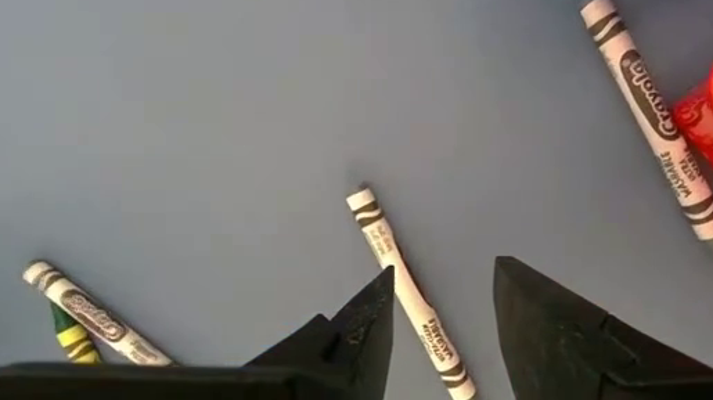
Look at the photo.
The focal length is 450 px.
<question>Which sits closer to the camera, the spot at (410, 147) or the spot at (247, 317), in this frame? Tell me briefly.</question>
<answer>The spot at (410, 147) is the nearer one.</answer>
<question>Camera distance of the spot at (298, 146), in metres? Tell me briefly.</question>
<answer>It's 0.157m away.</answer>
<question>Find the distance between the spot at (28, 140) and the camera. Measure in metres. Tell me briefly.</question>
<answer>Close to 0.185m.</answer>
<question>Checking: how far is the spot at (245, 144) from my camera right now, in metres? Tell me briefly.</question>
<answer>Maybe 0.162m.</answer>
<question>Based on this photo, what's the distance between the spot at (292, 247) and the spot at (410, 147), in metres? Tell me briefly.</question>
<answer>Approximately 0.055m.</answer>
